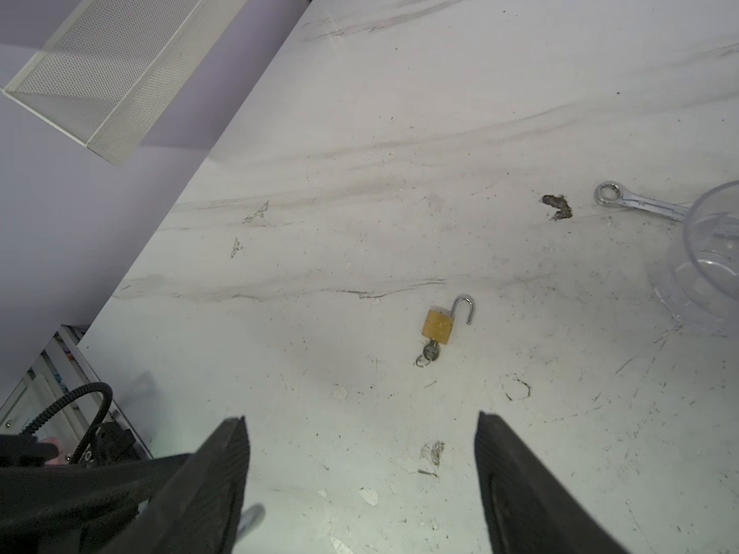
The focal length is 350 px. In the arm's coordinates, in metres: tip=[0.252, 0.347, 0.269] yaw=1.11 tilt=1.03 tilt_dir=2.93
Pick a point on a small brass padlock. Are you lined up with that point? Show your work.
Small brass padlock: at (437, 329)
Where the gripper would land if lowered straight down: (466, 438)
Gap right in the picture: about -0.011 m
Gap up in the picture: about 0.085 m
Picture right, in the arm's axes = (cos(yaw), sin(yaw)) = (cos(1.11), sin(1.11)) = (0.445, 0.896)
Picture up, in the arm's axes = (-sin(yaw), cos(yaw)) = (-0.896, 0.445)
Move = gap right * picture right + gap up * picture up = -0.011 * (0.445, 0.896) + 0.085 * (-0.896, 0.445) = (-0.081, 0.028) m
Goal = tip + move = (0.252, 0.347) + (-0.081, 0.028) = (0.171, 0.375) m
Distance to move = sqrt((-0.081)^2 + 0.028^2) = 0.086 m
Lined up (within 0.02 m)? 0.086 >= 0.02, so no
